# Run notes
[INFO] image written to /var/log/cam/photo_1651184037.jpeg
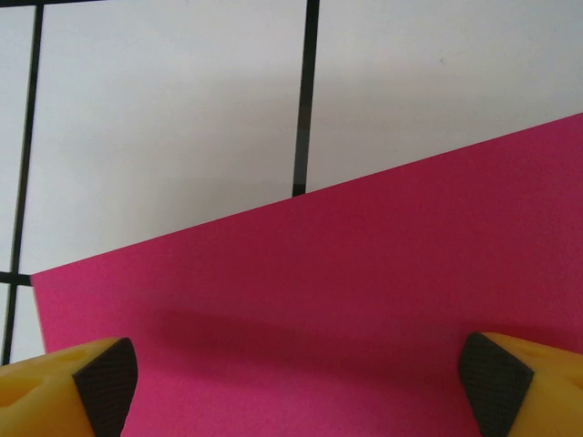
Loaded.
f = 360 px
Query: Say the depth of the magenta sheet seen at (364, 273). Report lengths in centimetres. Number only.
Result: 10.0
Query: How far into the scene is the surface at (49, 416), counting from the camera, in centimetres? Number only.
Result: 6.3
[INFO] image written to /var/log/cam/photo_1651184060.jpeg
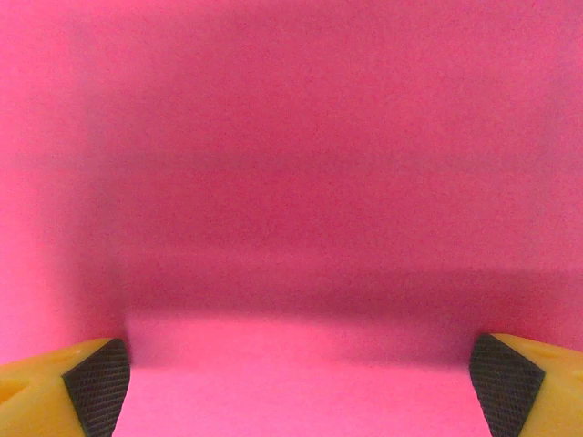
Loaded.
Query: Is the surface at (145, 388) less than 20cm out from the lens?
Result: yes
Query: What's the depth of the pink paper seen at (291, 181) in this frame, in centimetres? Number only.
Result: 8.3
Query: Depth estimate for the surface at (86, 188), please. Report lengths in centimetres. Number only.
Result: 8.6
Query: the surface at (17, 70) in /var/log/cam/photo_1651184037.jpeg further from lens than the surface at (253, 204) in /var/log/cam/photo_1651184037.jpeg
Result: yes
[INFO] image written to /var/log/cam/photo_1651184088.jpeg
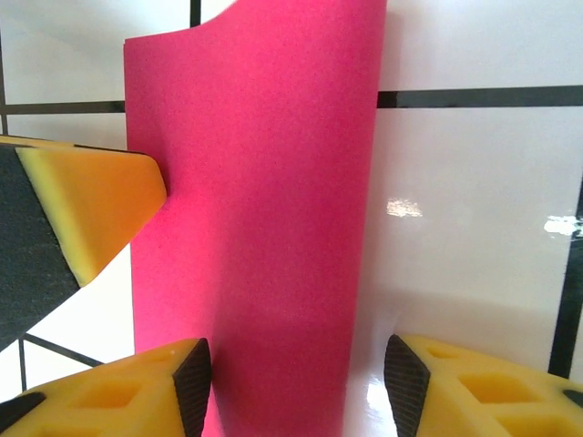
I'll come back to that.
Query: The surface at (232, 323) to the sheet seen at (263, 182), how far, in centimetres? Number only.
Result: 4.1
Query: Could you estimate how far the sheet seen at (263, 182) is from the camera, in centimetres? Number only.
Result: 9.5
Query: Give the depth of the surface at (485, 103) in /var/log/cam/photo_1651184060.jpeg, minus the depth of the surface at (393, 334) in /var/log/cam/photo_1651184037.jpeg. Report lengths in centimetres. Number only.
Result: -2.1
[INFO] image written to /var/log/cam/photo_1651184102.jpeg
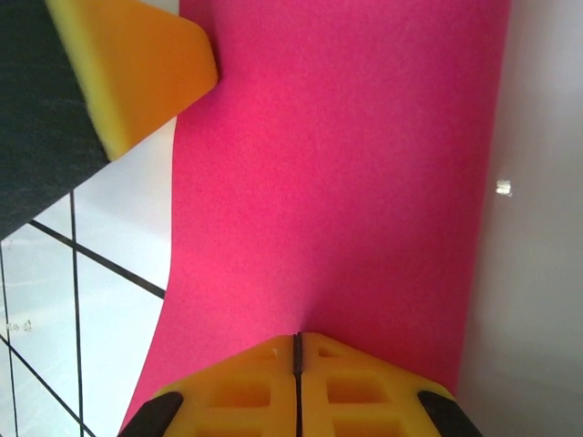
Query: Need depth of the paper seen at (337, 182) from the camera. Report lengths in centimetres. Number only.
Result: 8.2
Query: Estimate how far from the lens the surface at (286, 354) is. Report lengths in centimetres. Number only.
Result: 7.8
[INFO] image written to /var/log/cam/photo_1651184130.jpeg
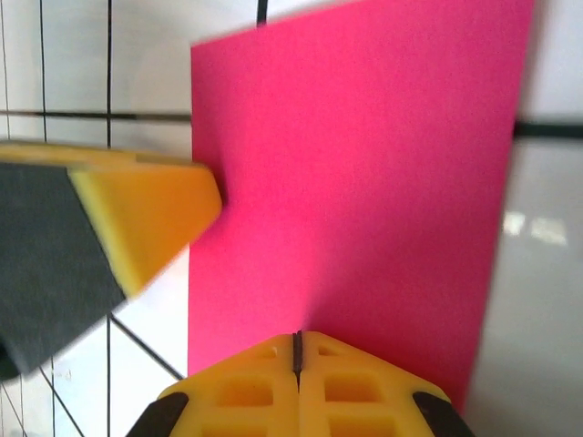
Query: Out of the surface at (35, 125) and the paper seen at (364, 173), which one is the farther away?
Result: surface at (35, 125)
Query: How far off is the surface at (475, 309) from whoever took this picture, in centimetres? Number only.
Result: 6.8
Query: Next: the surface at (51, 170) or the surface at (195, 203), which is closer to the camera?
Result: surface at (51, 170)
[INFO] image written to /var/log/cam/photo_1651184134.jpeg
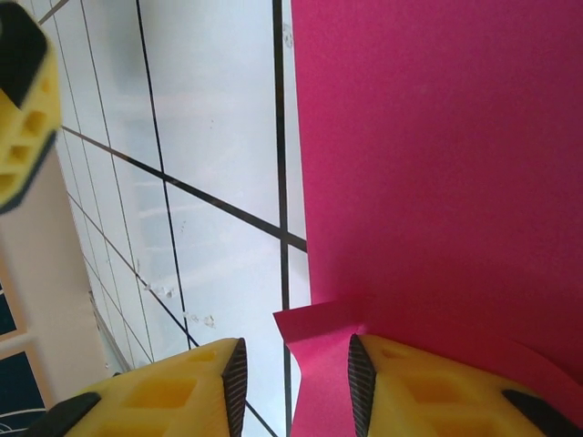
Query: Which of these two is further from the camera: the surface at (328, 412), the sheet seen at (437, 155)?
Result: surface at (328, 412)
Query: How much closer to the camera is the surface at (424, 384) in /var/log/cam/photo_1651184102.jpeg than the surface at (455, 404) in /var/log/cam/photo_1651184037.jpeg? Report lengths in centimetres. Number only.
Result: 2.8
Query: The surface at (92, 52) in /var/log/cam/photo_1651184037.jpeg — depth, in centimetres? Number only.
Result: 12.2
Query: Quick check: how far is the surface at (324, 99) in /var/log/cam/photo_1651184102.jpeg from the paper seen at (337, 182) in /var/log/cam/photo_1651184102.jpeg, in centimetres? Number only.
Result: 1.9
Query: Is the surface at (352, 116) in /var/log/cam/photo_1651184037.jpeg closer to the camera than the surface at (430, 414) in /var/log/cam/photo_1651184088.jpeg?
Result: no
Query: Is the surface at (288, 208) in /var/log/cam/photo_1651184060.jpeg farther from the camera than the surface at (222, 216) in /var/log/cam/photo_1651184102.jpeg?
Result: no
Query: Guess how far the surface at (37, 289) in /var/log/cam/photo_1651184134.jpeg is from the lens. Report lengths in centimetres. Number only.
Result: 56.8
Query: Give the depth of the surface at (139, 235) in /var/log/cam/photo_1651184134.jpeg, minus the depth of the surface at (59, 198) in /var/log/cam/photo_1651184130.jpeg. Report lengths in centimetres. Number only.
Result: 17.2
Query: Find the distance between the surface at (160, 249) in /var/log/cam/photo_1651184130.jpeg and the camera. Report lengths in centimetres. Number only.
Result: 9.6
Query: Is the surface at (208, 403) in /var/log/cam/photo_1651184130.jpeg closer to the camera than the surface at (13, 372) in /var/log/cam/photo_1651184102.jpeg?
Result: yes
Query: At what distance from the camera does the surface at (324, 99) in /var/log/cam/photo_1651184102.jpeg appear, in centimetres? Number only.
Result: 8.1
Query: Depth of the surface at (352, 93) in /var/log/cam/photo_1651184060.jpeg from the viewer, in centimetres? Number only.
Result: 7.7
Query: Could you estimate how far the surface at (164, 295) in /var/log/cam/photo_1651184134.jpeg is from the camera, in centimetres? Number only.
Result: 24.2
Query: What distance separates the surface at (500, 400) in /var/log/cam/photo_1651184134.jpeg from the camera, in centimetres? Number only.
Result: 6.0
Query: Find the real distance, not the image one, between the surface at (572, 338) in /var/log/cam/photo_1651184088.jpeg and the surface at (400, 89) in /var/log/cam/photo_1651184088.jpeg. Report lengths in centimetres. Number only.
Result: 6.6
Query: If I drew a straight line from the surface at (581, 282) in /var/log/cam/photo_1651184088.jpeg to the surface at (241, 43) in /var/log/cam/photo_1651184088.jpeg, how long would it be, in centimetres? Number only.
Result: 9.6
